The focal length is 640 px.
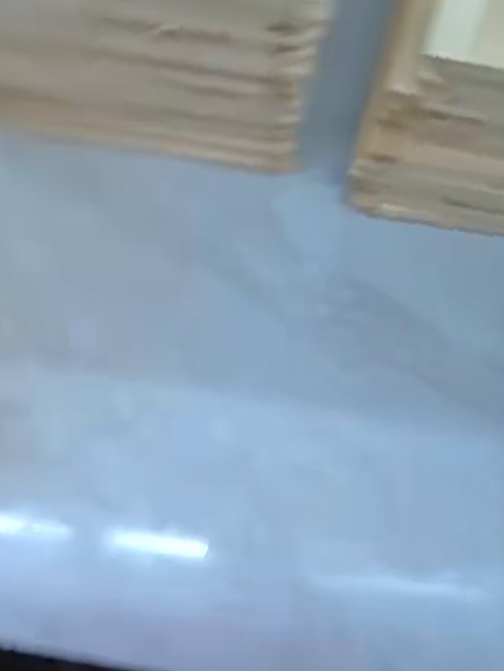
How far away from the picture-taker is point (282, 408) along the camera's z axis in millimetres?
537

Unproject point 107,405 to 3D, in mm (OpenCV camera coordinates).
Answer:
(-124, 66, 546)

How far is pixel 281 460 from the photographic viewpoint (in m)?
0.535

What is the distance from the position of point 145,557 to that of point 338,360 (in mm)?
237

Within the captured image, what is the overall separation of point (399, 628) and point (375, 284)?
0.940 feet

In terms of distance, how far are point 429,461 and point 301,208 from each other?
8.97 inches

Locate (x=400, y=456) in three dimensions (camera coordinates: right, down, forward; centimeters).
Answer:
(12.4, 10.5, 52.4)

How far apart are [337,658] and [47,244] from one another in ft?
1.385

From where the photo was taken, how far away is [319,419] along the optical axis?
53.5 centimetres

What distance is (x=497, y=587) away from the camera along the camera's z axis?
49.9 cm

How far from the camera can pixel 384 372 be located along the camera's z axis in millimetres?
533

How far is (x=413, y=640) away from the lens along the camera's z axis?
49.7cm

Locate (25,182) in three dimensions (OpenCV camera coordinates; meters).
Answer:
(-0.178, -0.110, 0.549)

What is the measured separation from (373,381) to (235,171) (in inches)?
7.73

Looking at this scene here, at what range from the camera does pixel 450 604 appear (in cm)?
49.8

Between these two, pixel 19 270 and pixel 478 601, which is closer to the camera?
pixel 478 601

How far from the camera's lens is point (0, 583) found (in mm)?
502

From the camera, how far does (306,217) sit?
0.545 meters

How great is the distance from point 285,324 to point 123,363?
14.0cm
